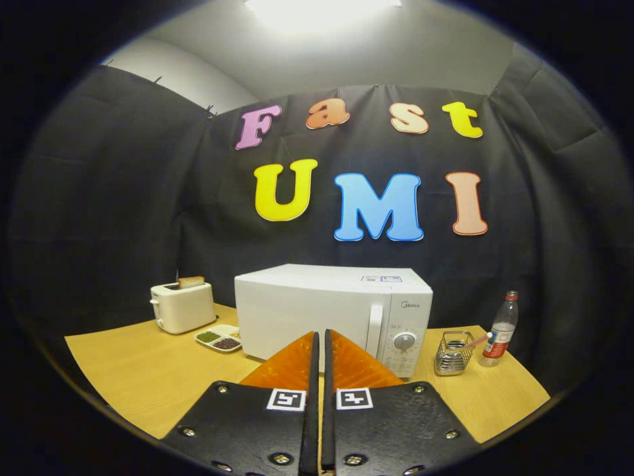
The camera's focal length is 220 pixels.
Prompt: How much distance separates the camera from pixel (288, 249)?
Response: Approximately 86.5 cm

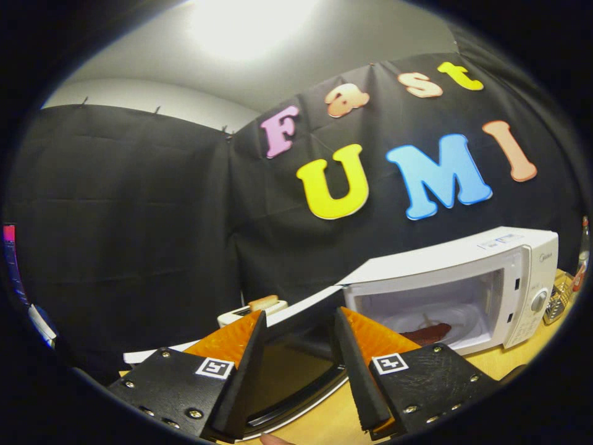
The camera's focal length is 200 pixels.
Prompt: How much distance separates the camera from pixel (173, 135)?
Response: Approximately 97.8 cm

